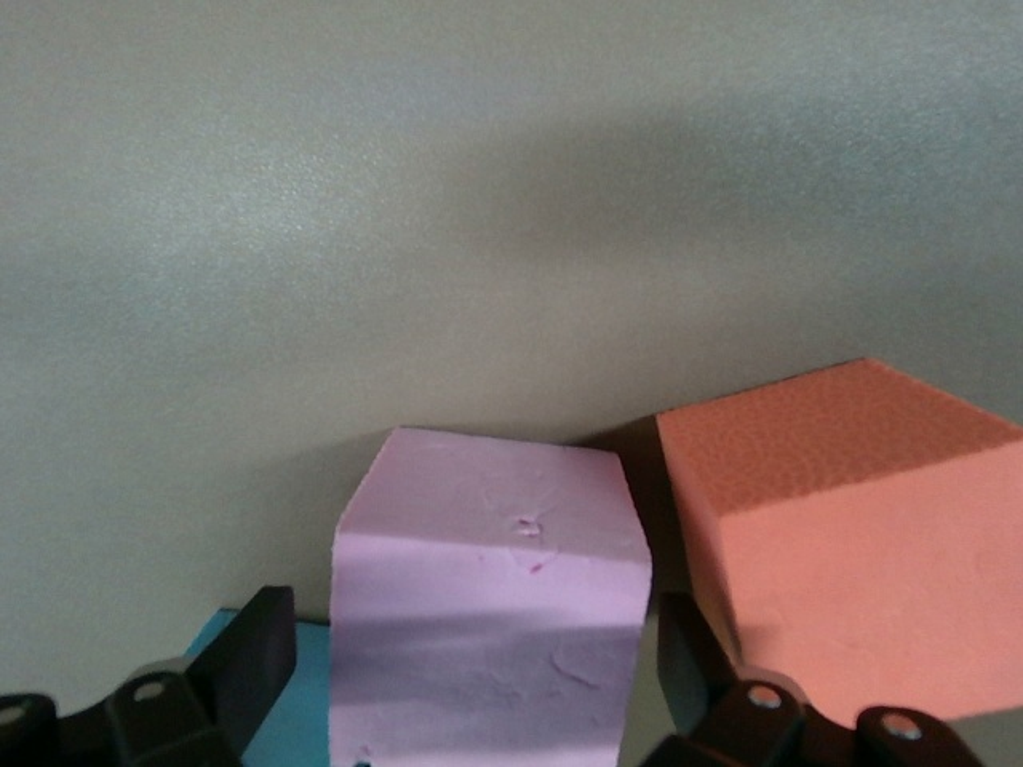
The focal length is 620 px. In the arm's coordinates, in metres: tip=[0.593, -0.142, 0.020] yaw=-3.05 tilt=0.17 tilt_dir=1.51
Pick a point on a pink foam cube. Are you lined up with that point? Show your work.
Pink foam cube: at (488, 615)
Spot straight below the gripper: (477, 624)
Gap right in the picture ~ 0.006 m
Gap up in the picture ~ 0.026 m
Picture right, in the arm's axes = (cos(yaw), sin(yaw)) = (cos(-3.05), sin(-3.05)) = (-0.996, -0.091)
Picture up, in the arm's axes = (-sin(yaw), cos(yaw)) = (0.091, -0.996)
Move = gap right * picture right + gap up * picture up = 0.006 * (-0.996, -0.091) + 0.026 * (0.091, -0.996) = (-0.004, -0.026) m
Target = tip + move = (0.593, -0.142) + (-0.004, -0.026) = (0.589, -0.168) m
Length of the move = sqrt((-0.004)**2 + (-0.026)**2) = 0.026 m
Lined up (within 0.02 m)? 0.026 >= 0.02, so no
